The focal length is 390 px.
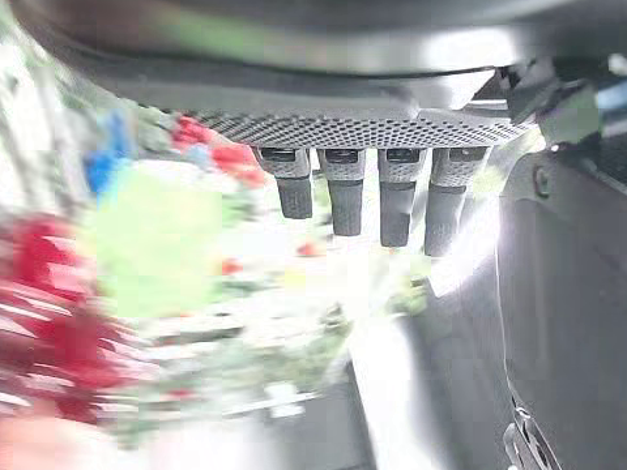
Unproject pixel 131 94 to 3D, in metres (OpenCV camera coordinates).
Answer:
(-0.027, -0.021, 0.065)

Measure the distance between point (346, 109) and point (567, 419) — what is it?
82 millimetres

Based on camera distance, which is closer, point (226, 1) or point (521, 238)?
point (226, 1)

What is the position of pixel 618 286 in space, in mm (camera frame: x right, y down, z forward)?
(47, 8, 55)

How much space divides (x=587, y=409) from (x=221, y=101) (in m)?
0.089

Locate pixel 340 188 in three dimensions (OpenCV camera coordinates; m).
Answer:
(0.013, -0.021, 0.185)

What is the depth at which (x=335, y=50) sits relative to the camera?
0.175ft

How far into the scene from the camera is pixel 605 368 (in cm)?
6.3

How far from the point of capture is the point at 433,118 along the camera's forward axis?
0.084 meters

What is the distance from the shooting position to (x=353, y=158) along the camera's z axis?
16.4cm

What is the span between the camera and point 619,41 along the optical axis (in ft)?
0.153

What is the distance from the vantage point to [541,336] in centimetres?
8.0

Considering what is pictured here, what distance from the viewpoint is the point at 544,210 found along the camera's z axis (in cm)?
6.8

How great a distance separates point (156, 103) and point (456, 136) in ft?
0.205

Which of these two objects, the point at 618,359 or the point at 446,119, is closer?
the point at 618,359

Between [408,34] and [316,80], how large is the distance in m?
0.015

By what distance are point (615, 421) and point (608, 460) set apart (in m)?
0.012

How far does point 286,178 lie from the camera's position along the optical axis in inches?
6.56

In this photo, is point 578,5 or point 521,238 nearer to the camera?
point 578,5

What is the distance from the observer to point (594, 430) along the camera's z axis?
71mm
